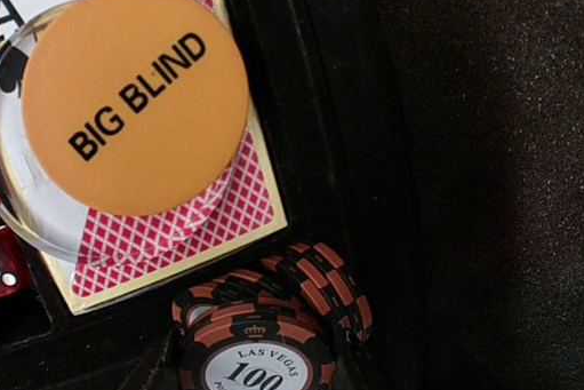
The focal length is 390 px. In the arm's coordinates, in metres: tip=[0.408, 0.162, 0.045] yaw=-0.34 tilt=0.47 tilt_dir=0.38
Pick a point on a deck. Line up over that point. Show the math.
Deck: pixel (226, 208)
Where the gripper would land: (256, 347)
Error right in the image ~ -0.003 m
Error up in the image ~ 0.036 m
Image right, in the arm's axes = (cos(yaw), sin(yaw)) = (cos(-0.34), sin(-0.34)) = (0.943, -0.333)
Image up, in the arm's axes = (-sin(yaw), cos(yaw)) = (0.333, 0.943)
Move = error right * image right + error up * image up = -0.003 * (0.943, -0.333) + 0.036 * (0.333, 0.943) = (0.009, 0.035) m
New position = tip + move = (0.408, 0.162) + (0.009, 0.035) = (0.417, 0.197) m
Distance to move = sqrt(0.009**2 + 0.035**2) = 0.036 m
Already lined up (within 0.02 m)? 0.036 >= 0.02, so no
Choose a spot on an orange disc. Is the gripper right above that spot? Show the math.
Orange disc: pixel (134, 100)
Where the gripper would land: (256, 347)
Error right in the image ~ -0.025 m
Error up in the image ~ 0.065 m
Image right, in the arm's axes = (cos(yaw), sin(yaw)) = (cos(-0.34), sin(-0.34)) = (0.943, -0.333)
Image up, in the arm's axes = (-sin(yaw), cos(yaw)) = (0.333, 0.943)
Move = error right * image right + error up * image up = -0.025 * (0.943, -0.333) + 0.065 * (0.333, 0.943) = (-0.002, 0.070) m
New position = tip + move = (0.408, 0.162) + (-0.002, 0.070) = (0.406, 0.232) m
Distance to move = sqrt((-0.002)**2 + 0.070**2) = 0.070 m
Lined up (within 0.02 m)? 0.070 >= 0.02, so no
